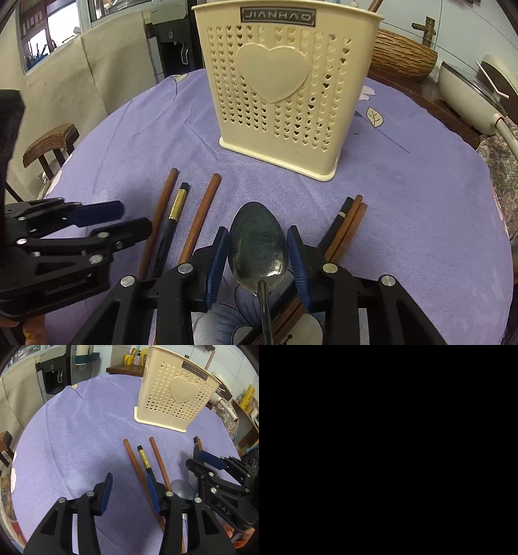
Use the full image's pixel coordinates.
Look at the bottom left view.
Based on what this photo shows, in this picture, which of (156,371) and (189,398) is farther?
(189,398)

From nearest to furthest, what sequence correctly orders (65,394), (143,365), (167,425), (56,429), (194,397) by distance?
(194,397), (56,429), (167,425), (65,394), (143,365)

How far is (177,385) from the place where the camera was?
0.402ft

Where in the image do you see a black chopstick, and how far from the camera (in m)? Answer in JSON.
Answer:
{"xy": [144, 459], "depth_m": 0.152}

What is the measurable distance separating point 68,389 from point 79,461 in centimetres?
27.5

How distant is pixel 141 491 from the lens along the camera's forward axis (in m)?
0.13

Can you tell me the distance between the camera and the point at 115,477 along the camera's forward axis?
133mm

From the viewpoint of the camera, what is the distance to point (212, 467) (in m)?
0.17

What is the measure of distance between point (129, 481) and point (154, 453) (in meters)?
0.07

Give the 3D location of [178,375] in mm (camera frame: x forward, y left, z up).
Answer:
(108, -76, 114)

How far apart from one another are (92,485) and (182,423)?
213 millimetres

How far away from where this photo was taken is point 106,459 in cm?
14.5

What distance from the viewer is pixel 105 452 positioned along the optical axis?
0.493 feet

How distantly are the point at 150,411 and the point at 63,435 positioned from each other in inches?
6.80

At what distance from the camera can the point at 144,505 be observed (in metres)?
0.12

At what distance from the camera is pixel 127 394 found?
0.865 ft

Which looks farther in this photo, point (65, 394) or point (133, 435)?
point (65, 394)

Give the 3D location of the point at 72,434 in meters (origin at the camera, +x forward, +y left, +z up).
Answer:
(0.158, 0.103, 0.028)
